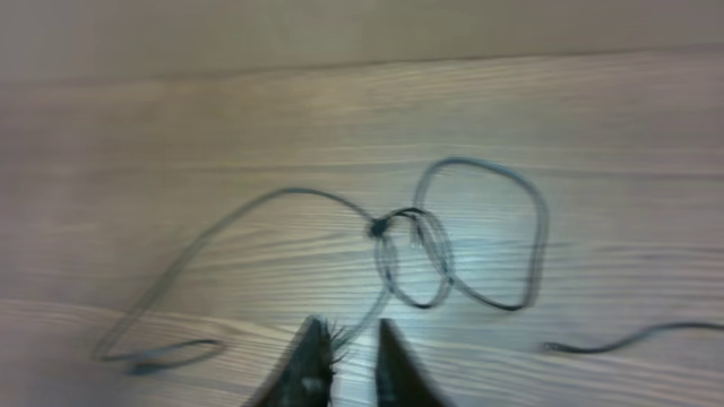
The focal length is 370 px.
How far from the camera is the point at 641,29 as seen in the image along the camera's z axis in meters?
0.439

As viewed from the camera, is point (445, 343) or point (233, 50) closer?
point (445, 343)

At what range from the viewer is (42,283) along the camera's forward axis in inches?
21.36

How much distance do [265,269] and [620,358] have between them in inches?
16.21

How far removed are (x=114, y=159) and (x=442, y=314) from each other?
0.552 m

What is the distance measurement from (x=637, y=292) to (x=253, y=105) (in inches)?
21.52

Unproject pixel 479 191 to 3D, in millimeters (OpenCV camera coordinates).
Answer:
(149, -13, 453)

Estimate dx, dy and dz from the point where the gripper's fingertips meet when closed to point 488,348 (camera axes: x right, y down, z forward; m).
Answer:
(0.142, 0.126, 0.306)

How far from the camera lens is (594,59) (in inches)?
18.65

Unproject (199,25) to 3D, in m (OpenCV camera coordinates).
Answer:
(-0.218, -0.242, 0.499)

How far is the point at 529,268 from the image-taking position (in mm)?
416

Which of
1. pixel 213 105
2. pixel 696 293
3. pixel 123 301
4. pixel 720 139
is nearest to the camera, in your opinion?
pixel 696 293

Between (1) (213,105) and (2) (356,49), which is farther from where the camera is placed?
(1) (213,105)

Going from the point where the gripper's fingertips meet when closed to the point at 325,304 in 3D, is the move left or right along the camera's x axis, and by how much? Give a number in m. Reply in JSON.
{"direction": "left", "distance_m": 0.041}

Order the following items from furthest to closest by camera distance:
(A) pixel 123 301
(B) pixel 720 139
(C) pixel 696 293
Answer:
(A) pixel 123 301 > (B) pixel 720 139 > (C) pixel 696 293

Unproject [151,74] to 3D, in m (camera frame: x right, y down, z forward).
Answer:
(-0.351, -0.216, 0.616)

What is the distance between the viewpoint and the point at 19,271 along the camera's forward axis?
1.827 feet

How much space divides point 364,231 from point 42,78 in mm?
669

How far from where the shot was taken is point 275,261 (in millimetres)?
480

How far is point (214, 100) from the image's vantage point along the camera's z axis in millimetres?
579

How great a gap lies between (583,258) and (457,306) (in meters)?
0.150

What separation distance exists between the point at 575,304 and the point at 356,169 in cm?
30.1

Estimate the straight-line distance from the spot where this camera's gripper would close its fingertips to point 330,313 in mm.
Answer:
367

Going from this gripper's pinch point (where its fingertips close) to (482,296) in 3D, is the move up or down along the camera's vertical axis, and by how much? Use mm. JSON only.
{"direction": "down", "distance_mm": 73}

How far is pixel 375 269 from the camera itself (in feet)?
1.479

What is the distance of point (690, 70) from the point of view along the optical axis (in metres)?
0.445

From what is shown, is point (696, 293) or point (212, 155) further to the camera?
point (212, 155)
